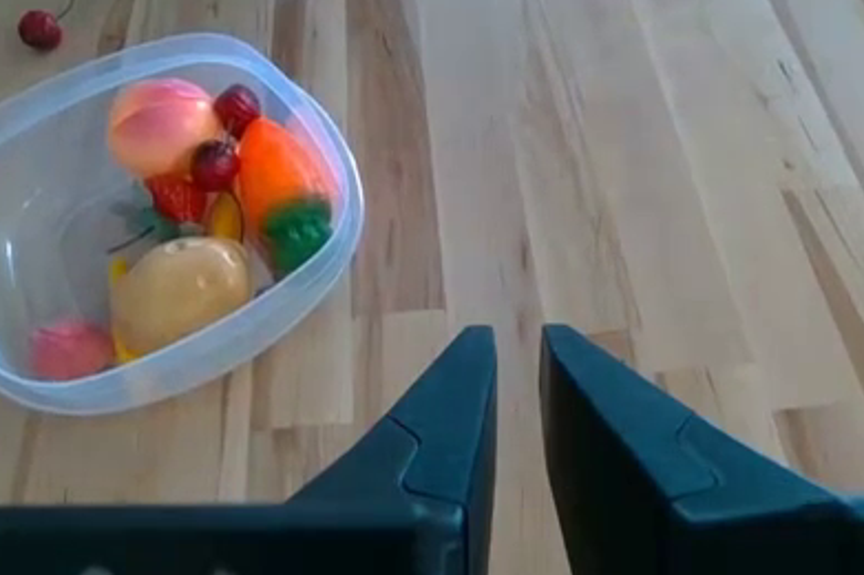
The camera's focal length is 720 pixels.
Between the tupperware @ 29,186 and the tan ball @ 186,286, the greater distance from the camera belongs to the tupperware.
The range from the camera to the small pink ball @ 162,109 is 0.335 m.
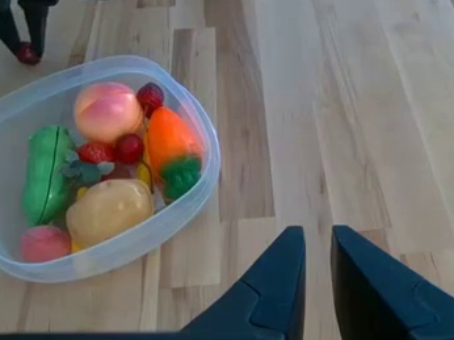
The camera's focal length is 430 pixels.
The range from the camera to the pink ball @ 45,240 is 0.286 m.
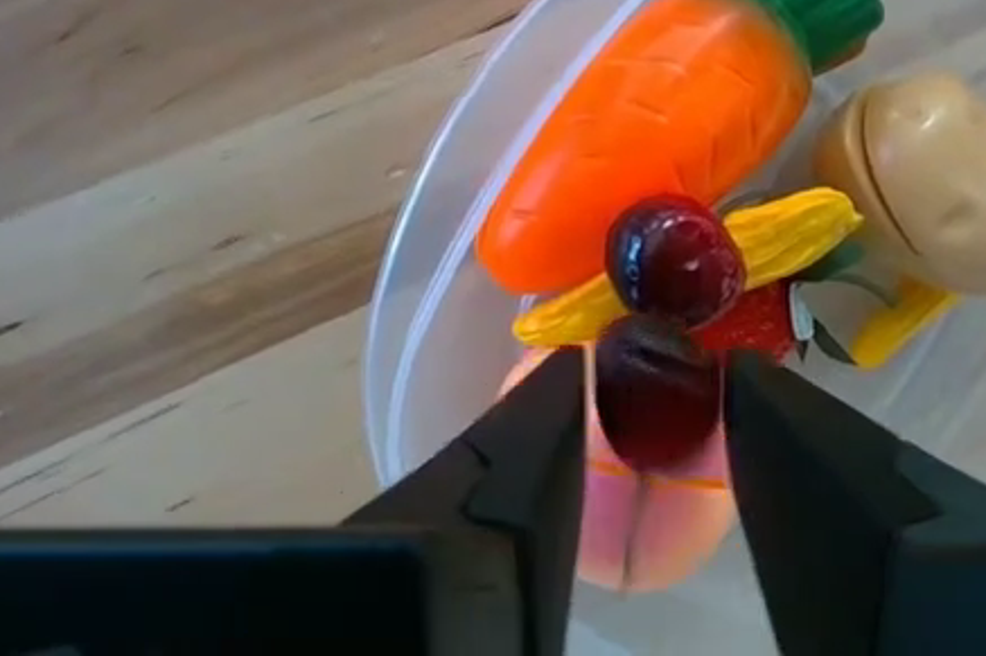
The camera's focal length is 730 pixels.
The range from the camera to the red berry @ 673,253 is 0.122 m.
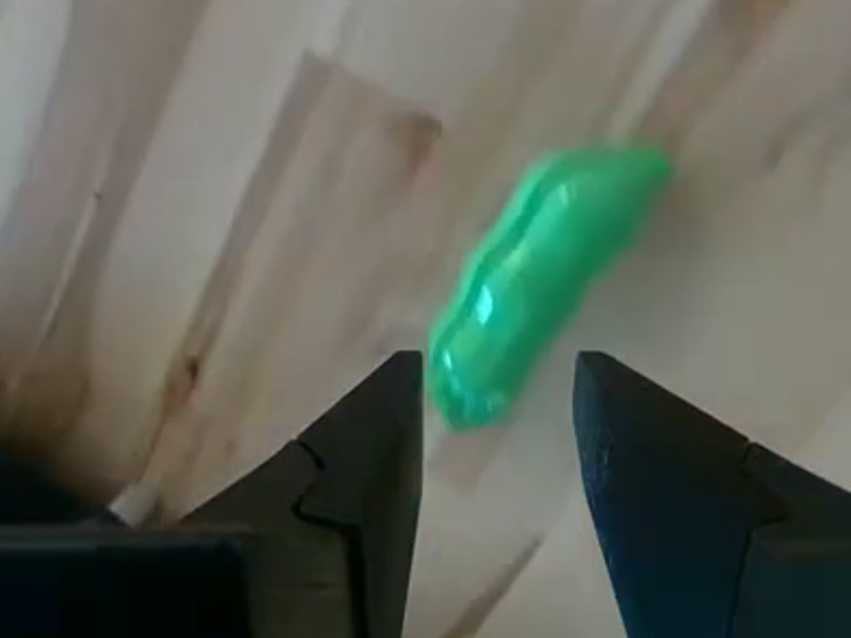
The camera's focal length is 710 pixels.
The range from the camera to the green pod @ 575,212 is 0.168 m.
